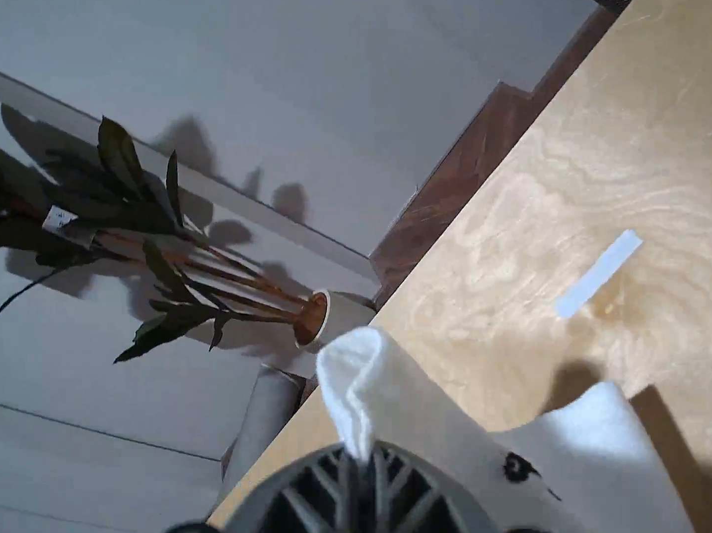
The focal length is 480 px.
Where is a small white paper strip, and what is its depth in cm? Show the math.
Location: (630, 240)
Edge pixels: (558, 315), (636, 234)
Apparent span = sqrt((636 - 558)^2 + (315 - 234)^2) = 112 px
Actual span ≈ 4.6 cm
Depth = focal length * actual span / apparent span = 480 * 4.6 / 112 = 19.7 cm
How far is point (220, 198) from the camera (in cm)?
147.2
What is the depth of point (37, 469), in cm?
184.3
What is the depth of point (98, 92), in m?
1.316
